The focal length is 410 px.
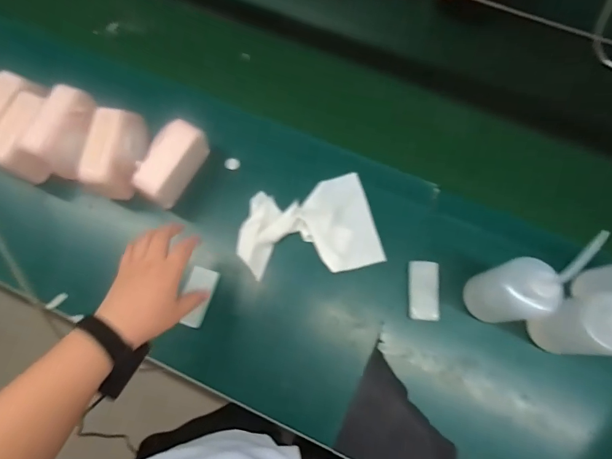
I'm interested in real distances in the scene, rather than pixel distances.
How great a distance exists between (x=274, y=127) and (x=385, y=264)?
305 millimetres

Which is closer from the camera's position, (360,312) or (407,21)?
(360,312)

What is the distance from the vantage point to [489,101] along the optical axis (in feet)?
2.273

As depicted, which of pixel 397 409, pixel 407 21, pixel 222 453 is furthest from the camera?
pixel 407 21

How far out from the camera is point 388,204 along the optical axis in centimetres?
68.6

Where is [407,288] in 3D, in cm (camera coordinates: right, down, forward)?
(15.7, 9.1, 63.3)

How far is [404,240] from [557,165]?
0.822 feet

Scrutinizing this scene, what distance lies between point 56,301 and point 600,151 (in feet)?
2.777

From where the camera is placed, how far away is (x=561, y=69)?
24.12 inches

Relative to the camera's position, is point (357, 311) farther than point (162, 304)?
Yes

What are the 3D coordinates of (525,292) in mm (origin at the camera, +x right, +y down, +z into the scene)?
(259, 74, 481)

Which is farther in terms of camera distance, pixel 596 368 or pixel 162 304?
pixel 596 368

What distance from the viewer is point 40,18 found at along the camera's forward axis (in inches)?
42.40

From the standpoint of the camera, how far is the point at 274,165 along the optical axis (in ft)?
2.386

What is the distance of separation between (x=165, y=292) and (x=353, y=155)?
0.426 m

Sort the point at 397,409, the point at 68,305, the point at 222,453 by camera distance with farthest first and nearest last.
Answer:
the point at 68,305, the point at 397,409, the point at 222,453

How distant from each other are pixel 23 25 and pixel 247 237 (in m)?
0.932

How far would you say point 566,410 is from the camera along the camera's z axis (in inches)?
23.30

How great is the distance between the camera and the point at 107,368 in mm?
421

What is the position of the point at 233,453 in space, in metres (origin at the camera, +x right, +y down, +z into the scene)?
(-0.069, 0.213, 0.387)

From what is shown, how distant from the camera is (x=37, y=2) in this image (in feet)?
3.484

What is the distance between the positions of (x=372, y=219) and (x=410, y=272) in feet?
0.343

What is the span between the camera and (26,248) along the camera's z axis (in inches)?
24.28
